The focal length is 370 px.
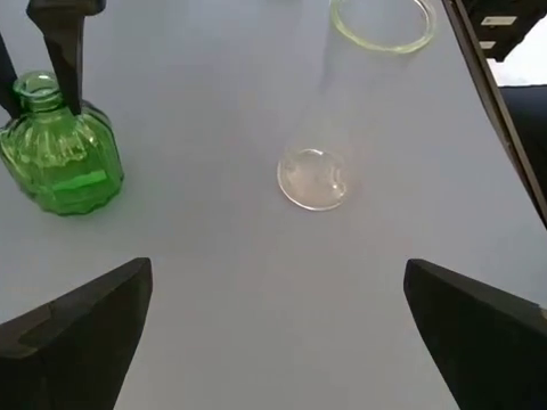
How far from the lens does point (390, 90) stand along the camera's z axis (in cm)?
33.2

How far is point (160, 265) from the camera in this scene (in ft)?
0.798

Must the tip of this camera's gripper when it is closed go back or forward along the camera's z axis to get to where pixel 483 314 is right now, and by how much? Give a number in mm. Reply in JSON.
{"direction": "back", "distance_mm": 30}

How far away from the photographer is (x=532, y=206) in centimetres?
29.8

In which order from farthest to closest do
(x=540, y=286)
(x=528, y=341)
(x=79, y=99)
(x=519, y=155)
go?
(x=519, y=155), (x=540, y=286), (x=79, y=99), (x=528, y=341)

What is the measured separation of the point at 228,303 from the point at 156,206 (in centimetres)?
8.6

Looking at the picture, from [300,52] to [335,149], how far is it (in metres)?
0.105

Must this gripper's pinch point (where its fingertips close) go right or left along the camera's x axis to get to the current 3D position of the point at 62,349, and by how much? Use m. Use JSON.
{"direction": "left", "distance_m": 0.038}

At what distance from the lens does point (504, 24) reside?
22.06 inches

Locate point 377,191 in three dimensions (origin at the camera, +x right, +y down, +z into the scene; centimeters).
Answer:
(7.8, -1.0, 28.8)

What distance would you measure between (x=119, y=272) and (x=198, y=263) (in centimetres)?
16.0

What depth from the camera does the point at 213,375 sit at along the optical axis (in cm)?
22.0

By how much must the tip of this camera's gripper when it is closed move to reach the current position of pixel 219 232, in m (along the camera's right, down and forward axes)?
(-0.039, -0.001, 0.149)

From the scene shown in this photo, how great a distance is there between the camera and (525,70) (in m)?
1.550

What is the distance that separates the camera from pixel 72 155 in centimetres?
20.3

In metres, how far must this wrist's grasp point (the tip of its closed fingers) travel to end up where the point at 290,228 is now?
0.157

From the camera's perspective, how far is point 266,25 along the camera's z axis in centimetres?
34.9

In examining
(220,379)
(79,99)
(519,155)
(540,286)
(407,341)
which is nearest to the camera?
(79,99)

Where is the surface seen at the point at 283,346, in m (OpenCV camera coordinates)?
(0.006, 0.089, 0.233)

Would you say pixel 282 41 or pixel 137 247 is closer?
pixel 137 247

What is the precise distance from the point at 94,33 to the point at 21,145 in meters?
0.179

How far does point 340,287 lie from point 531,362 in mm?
186

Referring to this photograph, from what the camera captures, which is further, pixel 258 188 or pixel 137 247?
pixel 258 188

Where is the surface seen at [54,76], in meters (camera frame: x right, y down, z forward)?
(-0.123, -0.072, 0.197)

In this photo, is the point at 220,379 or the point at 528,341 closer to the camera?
the point at 528,341

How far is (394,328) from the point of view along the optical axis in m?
0.247

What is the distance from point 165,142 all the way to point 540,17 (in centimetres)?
57.7
